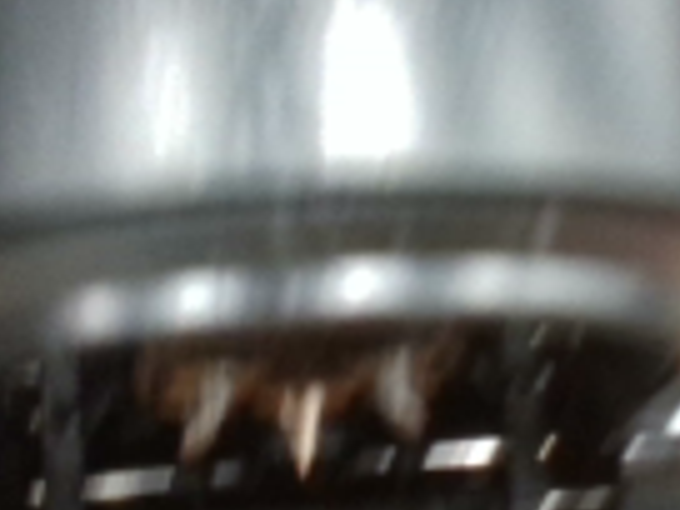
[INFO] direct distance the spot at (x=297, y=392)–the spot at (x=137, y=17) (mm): 55
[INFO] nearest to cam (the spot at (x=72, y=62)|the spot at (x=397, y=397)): spot at (x=72, y=62)
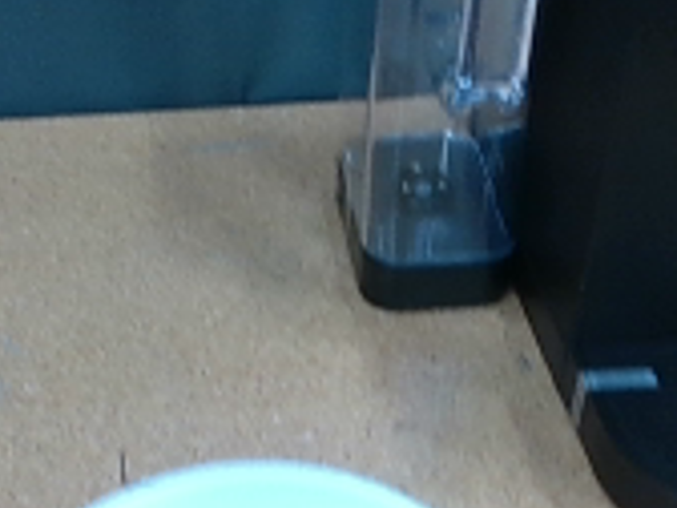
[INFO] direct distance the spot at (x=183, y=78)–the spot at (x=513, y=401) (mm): 318
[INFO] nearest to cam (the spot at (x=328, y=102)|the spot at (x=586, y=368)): spot at (x=586, y=368)
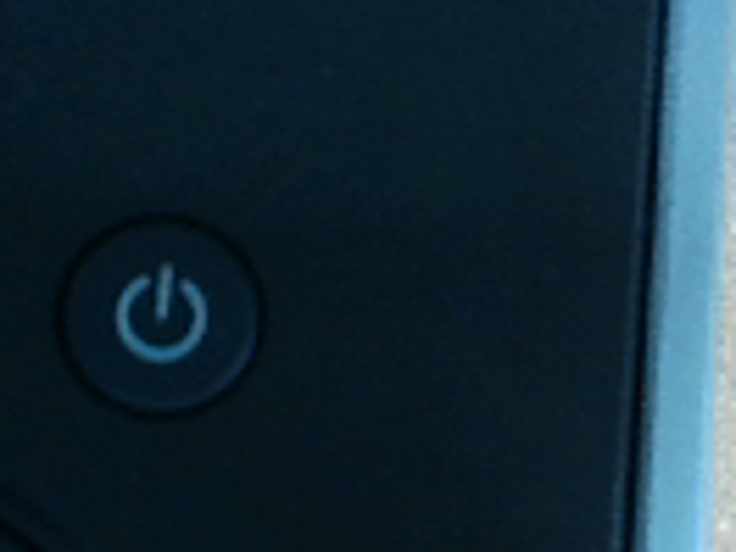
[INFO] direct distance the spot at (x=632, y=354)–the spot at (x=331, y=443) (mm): 20
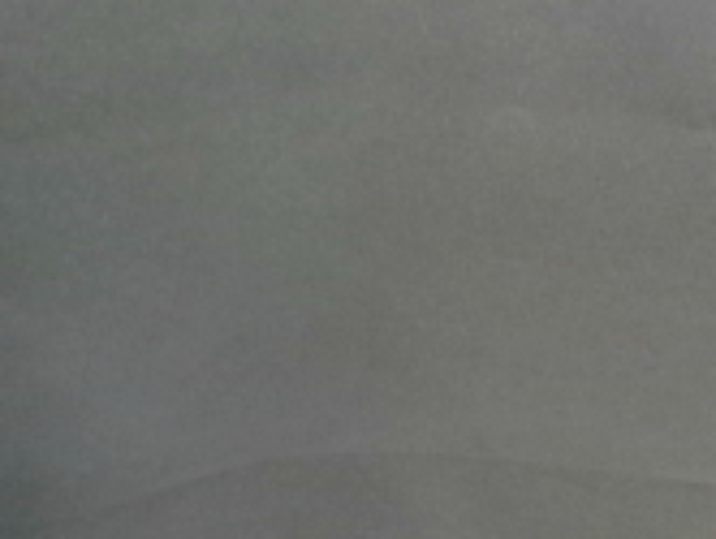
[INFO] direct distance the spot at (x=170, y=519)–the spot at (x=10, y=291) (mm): 107
